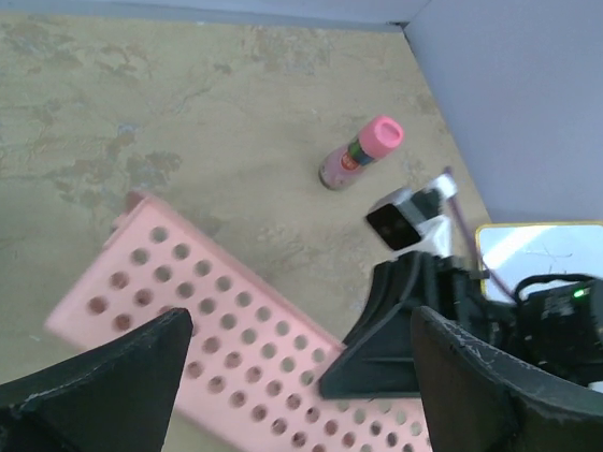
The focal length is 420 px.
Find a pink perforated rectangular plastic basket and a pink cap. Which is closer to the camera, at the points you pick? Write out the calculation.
Pink perforated rectangular plastic basket: pixel (263, 361), depth ≈ 23.4 cm
Pink cap: pixel (382, 135), depth ≈ 47.0 cm
Comparison: 23.4 < 47.0
Answer: pink perforated rectangular plastic basket
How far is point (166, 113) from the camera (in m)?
0.47
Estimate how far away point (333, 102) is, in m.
0.62
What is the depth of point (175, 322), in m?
0.13
